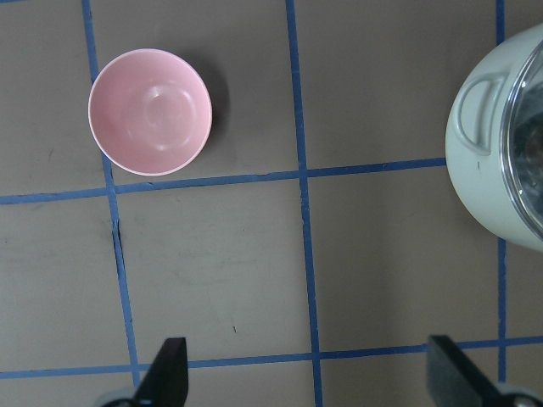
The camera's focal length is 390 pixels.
How far does the hand need to go straight ahead to be even with the pink bowl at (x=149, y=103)?
A. 32.6 cm
B. 81.4 cm
C. 51.5 cm
Answer: A
How much reach is still needed along the approach axis to get level with the lid?
A. 77.0 cm
B. 19.7 cm
C. 38.9 cm
Answer: B
Tell me the sideways offset of the pink bowl relative to the end effector.
A. right 16.1 cm
B. left 16.1 cm
Answer: B
gripper cam: up or down to line up with the pink bowl?
A. up
B. down
Answer: A
The gripper should point straight at the lid. How far must it move in each in-plane direction?
A. left 20.6 cm; up 6.1 cm
B. right 20.6 cm; up 6.1 cm
C. left 20.6 cm; down 6.1 cm
D. right 20.6 cm; down 6.1 cm
Answer: B
